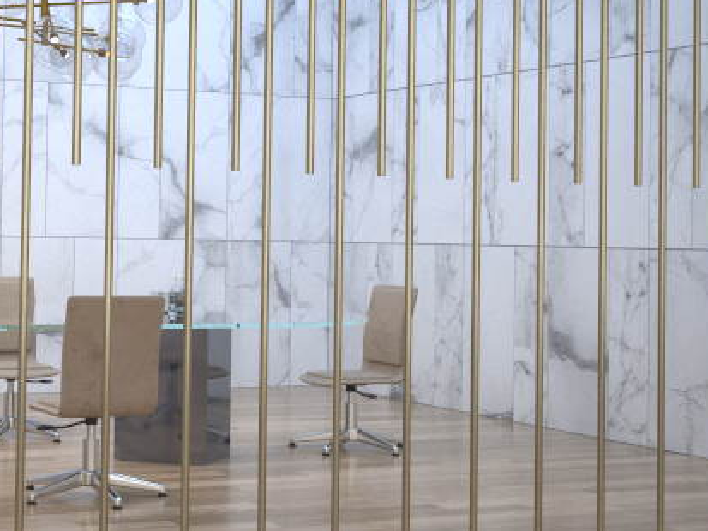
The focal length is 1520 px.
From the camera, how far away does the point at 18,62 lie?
1185 centimetres

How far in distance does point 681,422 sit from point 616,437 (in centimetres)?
61

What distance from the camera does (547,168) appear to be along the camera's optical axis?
1080 centimetres

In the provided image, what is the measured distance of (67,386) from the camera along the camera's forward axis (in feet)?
23.1

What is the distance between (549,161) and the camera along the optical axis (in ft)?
35.4

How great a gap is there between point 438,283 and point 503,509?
4.58 meters

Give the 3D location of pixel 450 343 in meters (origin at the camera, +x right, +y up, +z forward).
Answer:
(0.72, -0.59, 11.80)

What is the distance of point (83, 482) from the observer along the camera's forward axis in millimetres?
7330

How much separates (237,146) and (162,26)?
0.40 metres

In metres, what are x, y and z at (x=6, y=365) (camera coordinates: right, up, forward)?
(-2.14, -0.62, 9.23)

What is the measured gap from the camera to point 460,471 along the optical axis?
863 cm

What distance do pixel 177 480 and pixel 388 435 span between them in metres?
1.94

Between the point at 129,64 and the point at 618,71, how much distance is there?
3723 millimetres

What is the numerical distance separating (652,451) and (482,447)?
1.05 meters

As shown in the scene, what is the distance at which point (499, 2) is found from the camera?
1126 centimetres

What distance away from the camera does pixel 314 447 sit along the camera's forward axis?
939 cm

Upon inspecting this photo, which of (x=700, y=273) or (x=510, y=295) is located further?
(x=510, y=295)

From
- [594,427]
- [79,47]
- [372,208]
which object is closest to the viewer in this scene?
[79,47]

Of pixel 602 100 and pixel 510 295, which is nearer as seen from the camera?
pixel 602 100

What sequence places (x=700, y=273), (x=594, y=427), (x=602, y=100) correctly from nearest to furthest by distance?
1. (x=602, y=100)
2. (x=700, y=273)
3. (x=594, y=427)

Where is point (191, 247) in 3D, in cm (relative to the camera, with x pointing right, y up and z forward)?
(-45, 5, 420)

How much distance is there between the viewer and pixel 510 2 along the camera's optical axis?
11.2 m

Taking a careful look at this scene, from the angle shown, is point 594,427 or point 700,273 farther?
point 594,427
